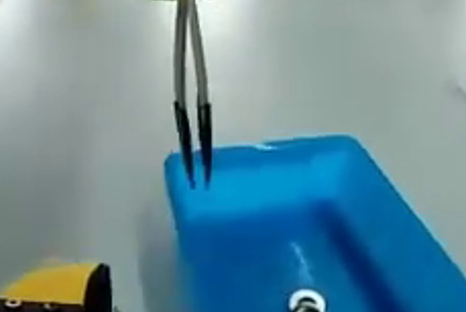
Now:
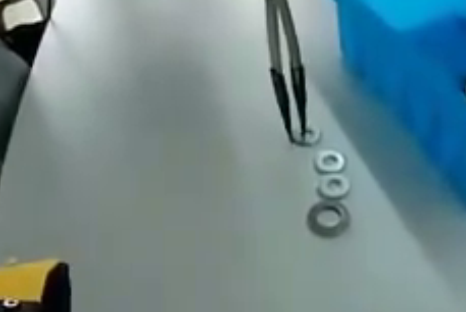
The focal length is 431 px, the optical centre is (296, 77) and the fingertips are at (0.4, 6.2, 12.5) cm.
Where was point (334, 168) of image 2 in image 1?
out of view
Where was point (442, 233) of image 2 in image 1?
out of view
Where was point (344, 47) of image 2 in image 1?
[178, 222]
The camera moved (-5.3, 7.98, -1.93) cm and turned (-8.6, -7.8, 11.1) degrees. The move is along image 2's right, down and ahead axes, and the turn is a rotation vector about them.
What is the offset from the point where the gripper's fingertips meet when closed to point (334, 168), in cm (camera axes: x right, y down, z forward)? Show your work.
Match in image 1: out of view, so can't triangulate
Depth ~ 21.0 cm
Right of the camera = (x - centre x) * depth / focal length = (334 - 296) * 21.0 / 431 = 1.9 cm
Down from the camera = (y - centre y) * depth / focal length = (168 - 77) * 21.0 / 431 = 4.4 cm
Offset = (right, down, depth) - fingertips = (1.9, 4.4, 21.0) - (0.4, 6.2, 12.5) = (1.5, -1.8, 8.5) cm
If I closed now, would that point be between the fingertips? no
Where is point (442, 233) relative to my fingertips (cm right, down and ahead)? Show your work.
Match in image 1: out of view, so can't triangulate
Depth ~ 17.1 cm
Right of the camera ~ 6.3 cm
Down from the camera ~ 6.8 cm
Offset = (right, down, depth) - fingertips = (6.3, 6.8, 17.1) - (0.4, 6.2, 12.5) = (5.9, 0.6, 4.6) cm
If I closed now, would that point be between the fingertips? no
